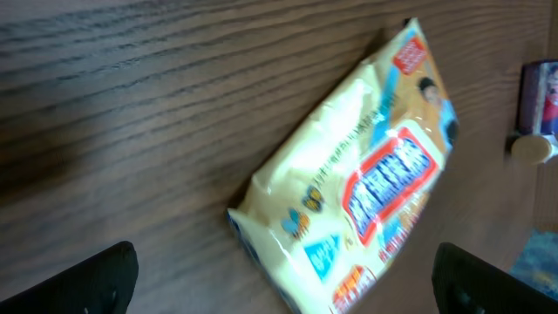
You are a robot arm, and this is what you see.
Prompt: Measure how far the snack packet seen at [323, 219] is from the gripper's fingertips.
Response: Estimated at 79 mm.

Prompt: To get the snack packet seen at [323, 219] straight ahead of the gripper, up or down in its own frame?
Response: Shift down.

